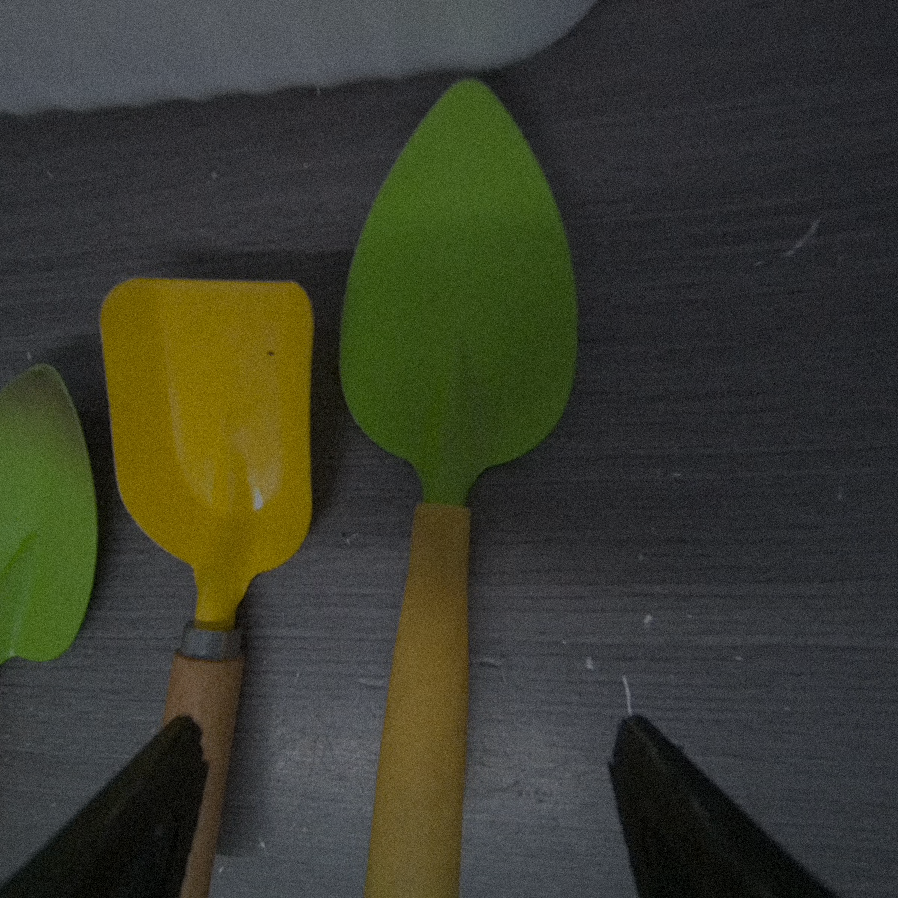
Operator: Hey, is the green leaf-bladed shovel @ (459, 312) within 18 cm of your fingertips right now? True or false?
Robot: true
